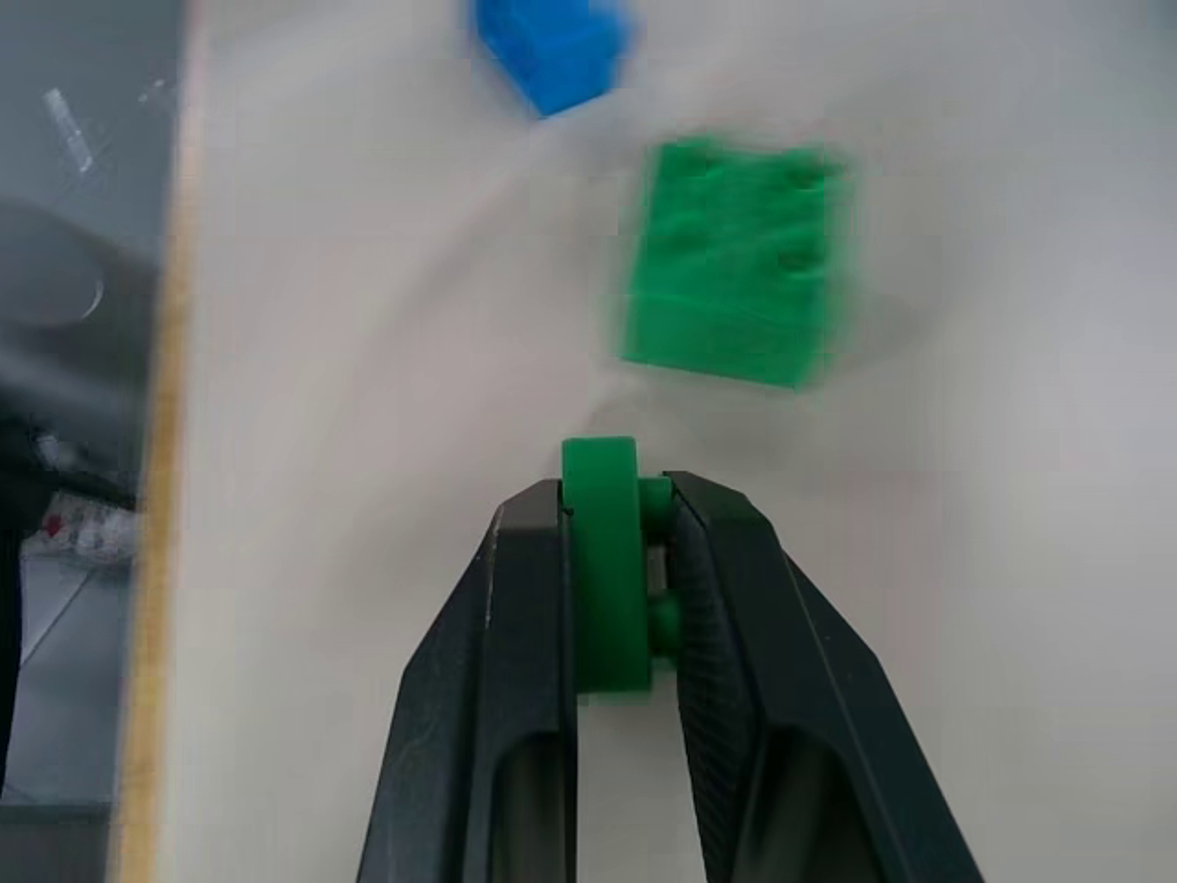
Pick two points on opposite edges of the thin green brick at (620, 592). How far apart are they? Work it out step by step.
Actual size ≈ 3.1 cm
Endpoints: (614, 436), (625, 692)
Size in the image = √((625 - 614)² + (692 - 436)²) = 256 px
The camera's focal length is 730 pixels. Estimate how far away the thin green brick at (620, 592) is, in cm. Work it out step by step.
Depth = focal length · actual size / size in the image = 730 · 3.1 / 256 = 8.8 cm
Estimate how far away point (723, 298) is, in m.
0.11
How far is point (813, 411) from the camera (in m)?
0.12
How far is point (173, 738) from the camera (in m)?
0.10
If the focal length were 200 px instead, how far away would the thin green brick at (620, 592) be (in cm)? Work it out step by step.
Depth = focal length · actual size / size in the image = 200 · 3.1 / 256 = 2.4 cm
